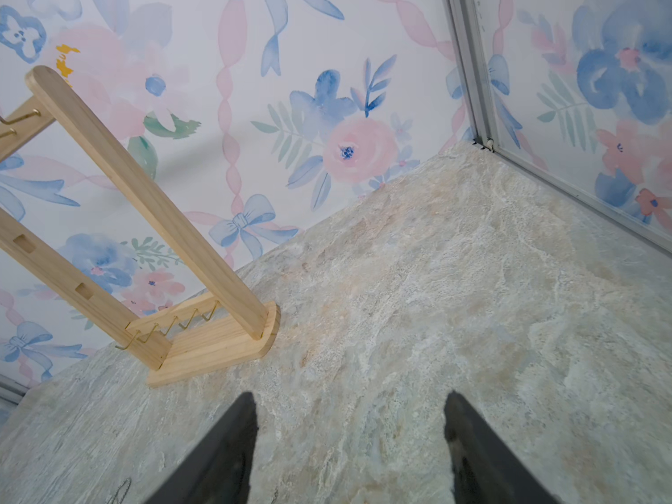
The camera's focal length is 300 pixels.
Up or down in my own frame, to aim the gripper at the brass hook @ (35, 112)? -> up
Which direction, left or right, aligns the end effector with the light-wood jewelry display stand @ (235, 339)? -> left
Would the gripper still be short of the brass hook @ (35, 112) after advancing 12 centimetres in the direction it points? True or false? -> True.
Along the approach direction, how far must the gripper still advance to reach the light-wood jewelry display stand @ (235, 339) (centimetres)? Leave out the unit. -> 28.4
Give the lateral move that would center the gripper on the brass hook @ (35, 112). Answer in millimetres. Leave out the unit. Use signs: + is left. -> +294
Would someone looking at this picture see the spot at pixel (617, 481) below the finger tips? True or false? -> True.
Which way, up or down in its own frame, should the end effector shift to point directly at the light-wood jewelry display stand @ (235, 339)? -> down
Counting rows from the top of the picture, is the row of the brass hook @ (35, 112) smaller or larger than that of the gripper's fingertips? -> Smaller.
